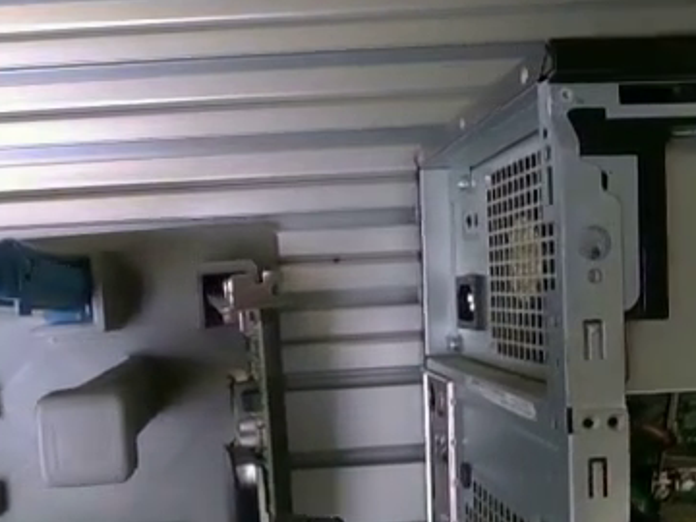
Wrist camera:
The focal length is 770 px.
how far apart the spot at pixel <577, 53> and the spot at pixel <600, 78>
Measure in centimetres. Leave out the unit. 1.0
how far away is the spot at pixel <590, 232> from the camera in this shot
Measure in centimetres. Leave out the unit. 21.9
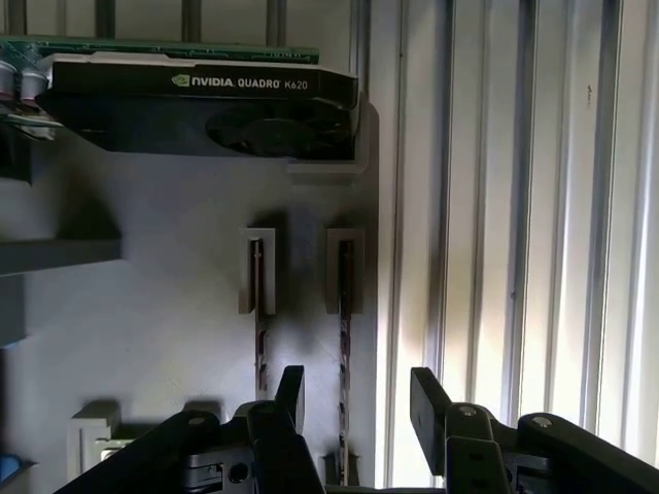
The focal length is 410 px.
how far apart the graphics card at <207, 108> and the ram at <346, 328>
Measure in centimetres. Leave out the unit. 10.2
how far away is the graphics card at <207, 108> from the camera in this shot
Measure in centimetres. Leave out the unit. 11.7
